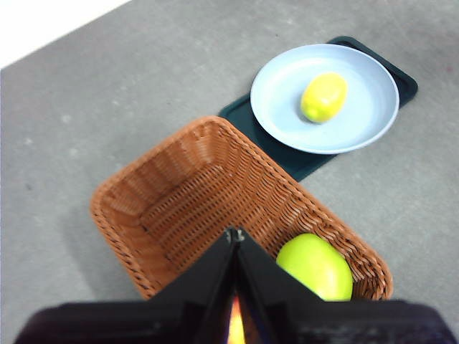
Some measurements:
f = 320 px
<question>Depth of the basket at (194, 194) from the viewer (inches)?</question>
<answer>17</answer>
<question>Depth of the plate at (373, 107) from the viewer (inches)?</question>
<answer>18</answer>
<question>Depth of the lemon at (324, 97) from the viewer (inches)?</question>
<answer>17</answer>
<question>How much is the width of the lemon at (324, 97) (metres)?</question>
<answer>0.07</answer>
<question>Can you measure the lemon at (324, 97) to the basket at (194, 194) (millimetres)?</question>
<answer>213</answer>
